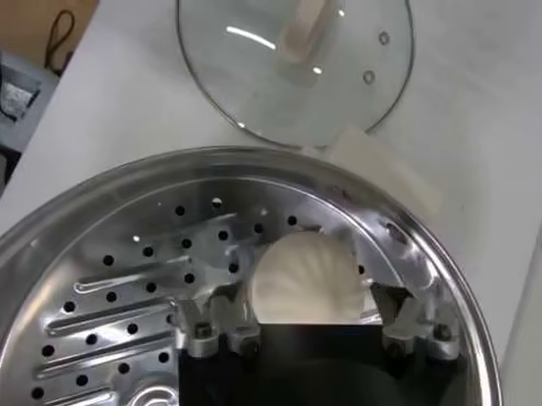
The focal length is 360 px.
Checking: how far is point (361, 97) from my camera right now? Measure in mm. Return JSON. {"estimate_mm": 431}
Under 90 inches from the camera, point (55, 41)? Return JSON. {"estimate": true}
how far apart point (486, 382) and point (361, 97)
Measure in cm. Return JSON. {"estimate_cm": 32.1}
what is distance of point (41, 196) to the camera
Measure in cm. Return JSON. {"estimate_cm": 37.1}
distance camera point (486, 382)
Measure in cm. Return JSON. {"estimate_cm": 22.5}
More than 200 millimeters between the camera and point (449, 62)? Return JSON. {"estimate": true}
